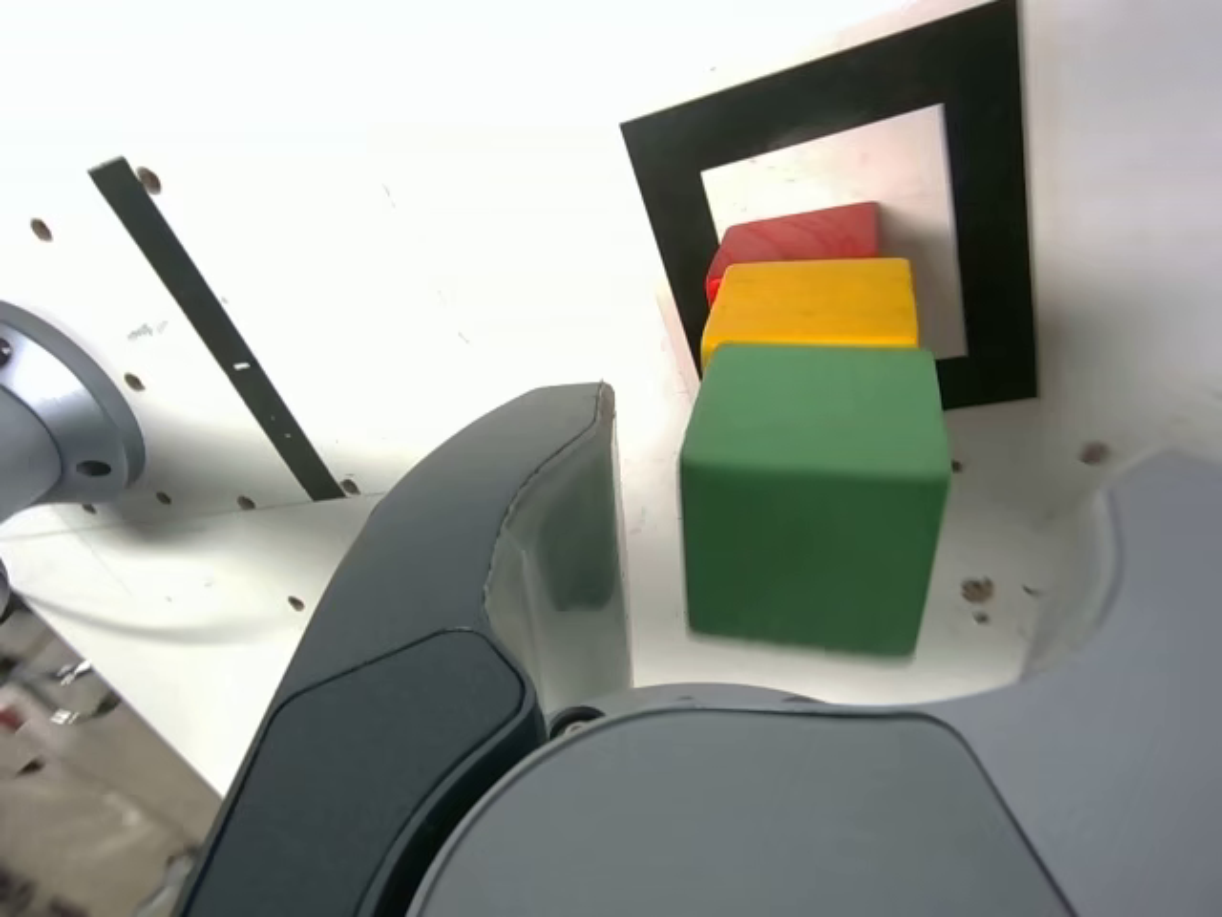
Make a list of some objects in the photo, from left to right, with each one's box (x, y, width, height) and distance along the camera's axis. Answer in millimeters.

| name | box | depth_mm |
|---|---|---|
| yellow cube | [701, 258, 217, 109] | 148 |
| red wooden cube | [706, 203, 174, 101] | 189 |

